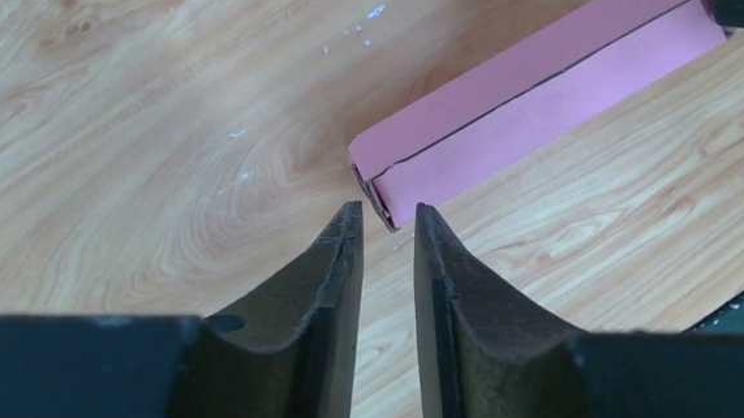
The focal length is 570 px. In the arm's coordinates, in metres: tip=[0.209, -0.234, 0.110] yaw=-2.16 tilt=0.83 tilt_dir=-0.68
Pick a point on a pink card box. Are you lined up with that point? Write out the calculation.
Pink card box: pixel (515, 103)
Going straight down, the gripper lands at: (382, 204)
Error right in the image: about 0.038 m
Error up in the image: about 0.030 m
Image right, in the arm's axes = (cos(yaw), sin(yaw)) = (cos(-2.16), sin(-2.16)) = (-0.556, -0.831)
Image up, in the arm's axes = (-sin(yaw), cos(yaw)) = (0.831, -0.556)
Move = error right * image right + error up * image up = 0.038 * (-0.556, -0.831) + 0.030 * (0.831, -0.556) = (0.004, -0.048) m
Goal = tip + move = (0.209, -0.234) + (0.004, -0.048) = (0.213, -0.282) m
Distance to move = sqrt(0.004^2 + (-0.048)^2) = 0.048 m
Lined up (within 0.02 m)? 0.048 >= 0.02, so no
